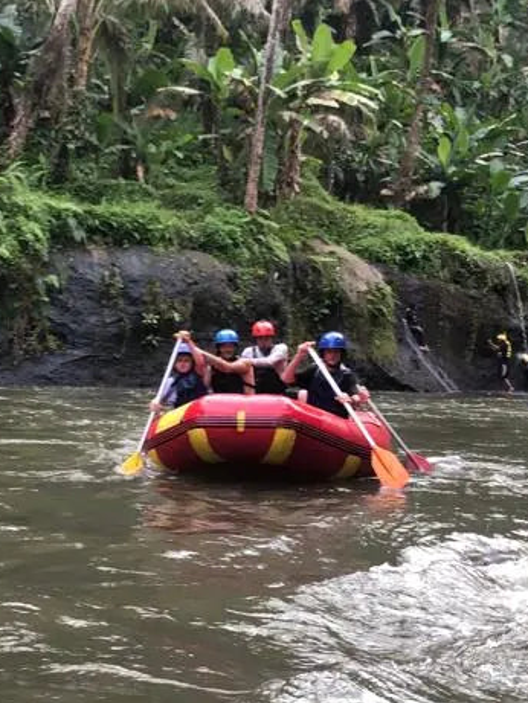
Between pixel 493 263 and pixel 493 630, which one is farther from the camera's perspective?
pixel 493 263

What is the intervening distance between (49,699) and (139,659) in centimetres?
48

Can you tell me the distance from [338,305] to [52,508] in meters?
11.3

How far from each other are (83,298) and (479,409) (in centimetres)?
544

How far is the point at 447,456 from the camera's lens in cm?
994

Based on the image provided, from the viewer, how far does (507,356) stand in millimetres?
18891

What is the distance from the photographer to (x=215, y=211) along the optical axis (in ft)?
57.0

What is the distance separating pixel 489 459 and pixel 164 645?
6174 millimetres

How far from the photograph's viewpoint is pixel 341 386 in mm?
9484

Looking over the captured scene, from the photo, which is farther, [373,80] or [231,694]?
[373,80]

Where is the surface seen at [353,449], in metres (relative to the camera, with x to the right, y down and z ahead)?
(0.61, 0.68, 8.06)

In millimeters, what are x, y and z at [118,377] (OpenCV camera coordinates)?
(-1975, 352, 15578)

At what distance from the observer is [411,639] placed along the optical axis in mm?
4383

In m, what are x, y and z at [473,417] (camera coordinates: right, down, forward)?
(2.45, 0.77, 13.81)

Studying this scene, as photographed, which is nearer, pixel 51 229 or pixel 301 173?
pixel 51 229

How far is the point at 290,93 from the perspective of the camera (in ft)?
59.3

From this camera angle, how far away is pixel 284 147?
61.6 ft

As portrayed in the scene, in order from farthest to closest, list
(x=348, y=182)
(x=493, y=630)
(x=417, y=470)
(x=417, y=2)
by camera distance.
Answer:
(x=417, y=2), (x=348, y=182), (x=417, y=470), (x=493, y=630)

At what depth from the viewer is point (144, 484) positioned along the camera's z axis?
7.59m

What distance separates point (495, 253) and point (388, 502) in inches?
534

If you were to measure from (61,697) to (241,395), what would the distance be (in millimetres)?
4454

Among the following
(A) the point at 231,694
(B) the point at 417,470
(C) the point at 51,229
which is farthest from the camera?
(C) the point at 51,229

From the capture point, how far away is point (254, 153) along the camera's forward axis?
17.7m
